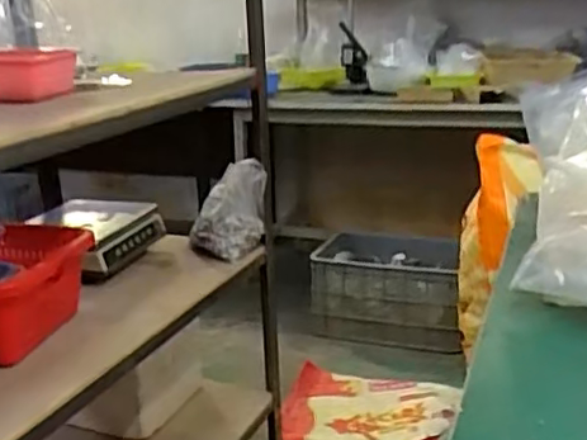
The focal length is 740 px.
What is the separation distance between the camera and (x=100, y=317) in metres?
1.313

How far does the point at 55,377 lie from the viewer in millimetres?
1114

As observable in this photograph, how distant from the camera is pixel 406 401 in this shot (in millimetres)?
2030

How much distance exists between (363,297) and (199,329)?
624 millimetres

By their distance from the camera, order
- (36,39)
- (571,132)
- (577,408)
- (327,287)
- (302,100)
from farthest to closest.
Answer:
(302,100) → (327,287) → (36,39) → (571,132) → (577,408)

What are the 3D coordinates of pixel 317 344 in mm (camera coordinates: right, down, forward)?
(77, 413, 2442)

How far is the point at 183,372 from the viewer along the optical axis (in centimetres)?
180.4

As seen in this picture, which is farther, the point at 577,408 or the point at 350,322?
the point at 350,322

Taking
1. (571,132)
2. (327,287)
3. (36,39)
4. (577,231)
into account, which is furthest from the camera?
(327,287)

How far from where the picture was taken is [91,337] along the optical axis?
3.959ft

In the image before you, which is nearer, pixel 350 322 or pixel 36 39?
pixel 36 39

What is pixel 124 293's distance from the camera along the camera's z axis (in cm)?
142.8

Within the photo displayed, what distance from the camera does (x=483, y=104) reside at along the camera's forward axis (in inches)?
94.25

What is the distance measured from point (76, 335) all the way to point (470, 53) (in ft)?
6.052

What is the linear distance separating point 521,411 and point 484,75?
2.028 metres

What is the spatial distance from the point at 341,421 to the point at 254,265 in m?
0.636

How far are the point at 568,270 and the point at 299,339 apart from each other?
1.617m

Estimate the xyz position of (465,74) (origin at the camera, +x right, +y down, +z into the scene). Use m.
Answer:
(0.558, -0.468, 2.573)

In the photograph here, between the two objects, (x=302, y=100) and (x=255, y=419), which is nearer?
(x=255, y=419)

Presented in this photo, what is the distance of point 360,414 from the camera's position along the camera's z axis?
2.005m

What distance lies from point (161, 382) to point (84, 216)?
0.446m

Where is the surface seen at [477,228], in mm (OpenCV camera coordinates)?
(390, 24, 1640)

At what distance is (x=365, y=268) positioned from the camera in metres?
2.464
